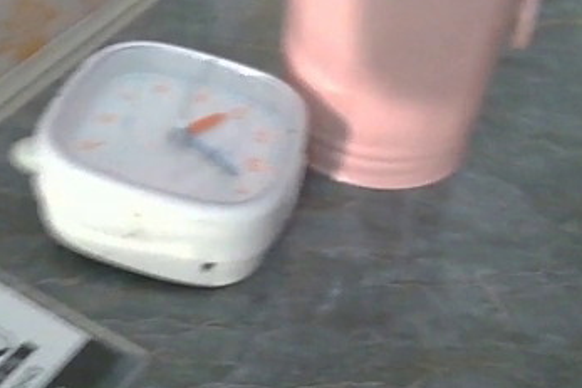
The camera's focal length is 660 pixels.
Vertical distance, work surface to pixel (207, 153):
34 millimeters
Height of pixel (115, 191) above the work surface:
40 millimeters
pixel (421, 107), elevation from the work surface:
42 millimeters
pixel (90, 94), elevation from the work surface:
43 millimeters
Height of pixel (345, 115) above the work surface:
33 millimeters
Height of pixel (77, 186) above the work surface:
39 millimeters
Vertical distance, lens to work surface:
183 millimeters
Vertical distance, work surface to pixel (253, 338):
0 millimeters
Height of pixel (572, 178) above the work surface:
0 millimeters
